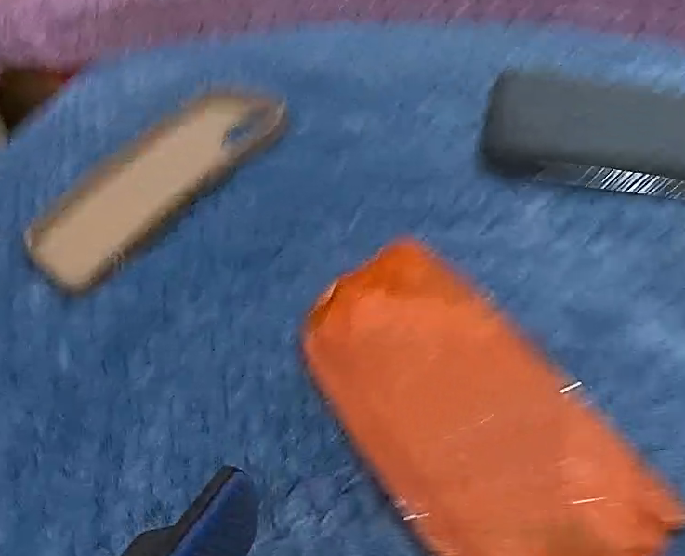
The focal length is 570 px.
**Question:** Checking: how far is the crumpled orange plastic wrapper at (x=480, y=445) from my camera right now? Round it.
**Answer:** approximately 16 centimetres

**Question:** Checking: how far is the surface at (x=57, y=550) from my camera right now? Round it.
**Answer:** approximately 16 centimetres

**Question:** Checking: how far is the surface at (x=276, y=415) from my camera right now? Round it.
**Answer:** approximately 18 centimetres

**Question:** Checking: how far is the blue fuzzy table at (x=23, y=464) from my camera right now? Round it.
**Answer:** approximately 18 centimetres

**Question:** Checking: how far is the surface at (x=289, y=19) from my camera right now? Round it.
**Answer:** approximately 91 centimetres

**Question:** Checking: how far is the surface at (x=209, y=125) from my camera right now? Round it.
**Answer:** approximately 32 centimetres

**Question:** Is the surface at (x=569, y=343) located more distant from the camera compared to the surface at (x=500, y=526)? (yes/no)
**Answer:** yes

